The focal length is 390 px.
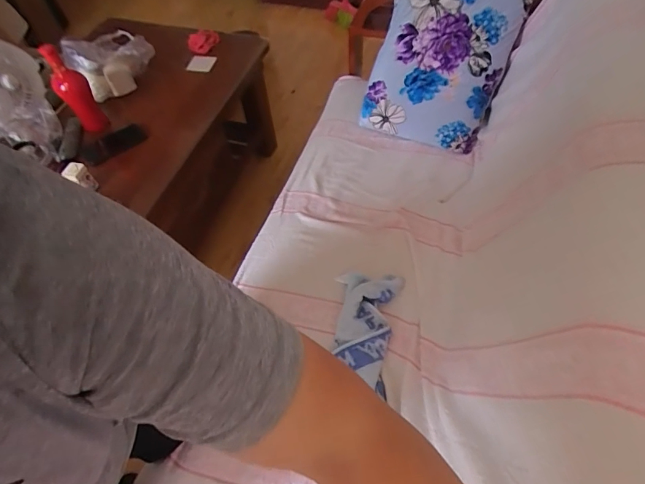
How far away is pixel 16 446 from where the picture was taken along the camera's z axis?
0.171 metres

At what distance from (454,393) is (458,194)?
57.7cm

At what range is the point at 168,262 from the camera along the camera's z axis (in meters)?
0.187

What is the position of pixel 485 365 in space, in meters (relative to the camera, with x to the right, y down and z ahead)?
(0.252, 0.192, 0.606)

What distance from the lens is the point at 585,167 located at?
0.551m

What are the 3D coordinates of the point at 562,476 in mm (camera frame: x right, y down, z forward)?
(230, 225, 375)

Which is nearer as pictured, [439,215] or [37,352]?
[37,352]

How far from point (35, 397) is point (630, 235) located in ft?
2.091

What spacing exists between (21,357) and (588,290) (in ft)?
2.104

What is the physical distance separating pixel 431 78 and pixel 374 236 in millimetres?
501

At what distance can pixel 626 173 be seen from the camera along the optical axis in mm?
510

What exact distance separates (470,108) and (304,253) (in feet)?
2.109

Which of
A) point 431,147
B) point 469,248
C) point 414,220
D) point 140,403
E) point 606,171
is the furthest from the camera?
point 431,147

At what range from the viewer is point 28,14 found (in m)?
1.981

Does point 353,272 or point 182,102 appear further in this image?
point 182,102

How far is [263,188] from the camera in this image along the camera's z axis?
1.683m

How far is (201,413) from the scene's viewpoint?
193 mm

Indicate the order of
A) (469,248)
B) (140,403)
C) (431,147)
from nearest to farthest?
(140,403) → (469,248) → (431,147)

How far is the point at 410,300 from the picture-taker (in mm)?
968

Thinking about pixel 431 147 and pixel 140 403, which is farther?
pixel 431 147

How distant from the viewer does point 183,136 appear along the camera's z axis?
4.114ft

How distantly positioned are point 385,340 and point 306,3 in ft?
7.477

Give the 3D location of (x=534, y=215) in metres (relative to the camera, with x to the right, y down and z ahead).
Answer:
(0.361, -0.045, 0.667)
